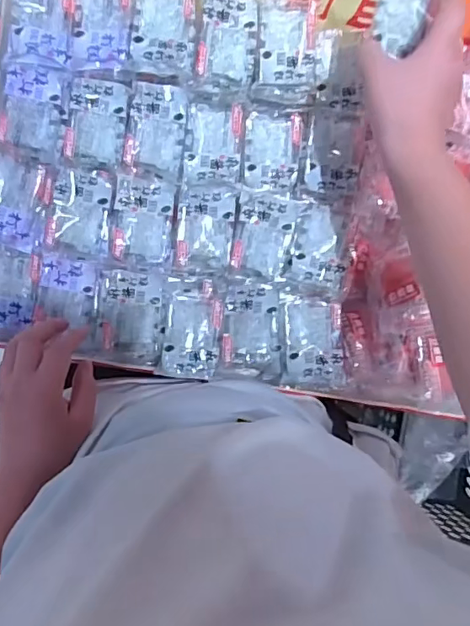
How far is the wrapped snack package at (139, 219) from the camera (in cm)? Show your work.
Endpoints: (143, 173), (143, 265)
True size ≈ 10.1 cm
Size in pixels = 265 - 173 = 92 px
Focal length ≈ 530 px
Distance = focal length · true size / size in pixels = 530 · 10.1 / 92 = 58.2 cm
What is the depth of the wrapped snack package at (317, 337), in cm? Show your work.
Endpoints: (313, 298), (313, 388)
True size ≈ 9.9 cm
Size in pixels = 388 - 298 = 90 px
Distance = focal length · true size / size in pixels = 530 · 9.9 / 90 = 58.3 cm
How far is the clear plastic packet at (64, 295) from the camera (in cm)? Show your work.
Endpoints: (74, 256), (74, 326)
True size ≈ 7.8 cm
Size in pixels = 326 - 256 = 70 px
Distance = focal length · true size / size in pixels = 530 · 7.8 / 70 = 59.1 cm
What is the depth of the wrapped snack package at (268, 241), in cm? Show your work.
Endpoints: (270, 193), (257, 276)
True size ≈ 9.3 cm
Size in pixels = √((270 - 257)² + (276 - 193)²) = 84 px
Distance = focal length · true size / size in pixels = 530 · 9.3 / 84 = 58.7 cm
